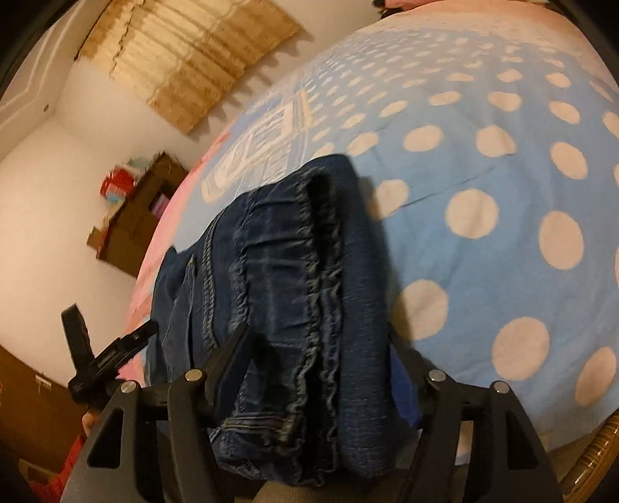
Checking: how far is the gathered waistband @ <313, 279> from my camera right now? 4.5 inches
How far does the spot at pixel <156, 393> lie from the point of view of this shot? 2.4 inches
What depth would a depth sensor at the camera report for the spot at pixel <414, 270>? 4.2 inches
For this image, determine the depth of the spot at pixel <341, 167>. 5.9 inches
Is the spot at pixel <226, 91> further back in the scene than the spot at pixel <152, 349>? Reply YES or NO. YES
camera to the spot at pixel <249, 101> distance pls 67.9 inches
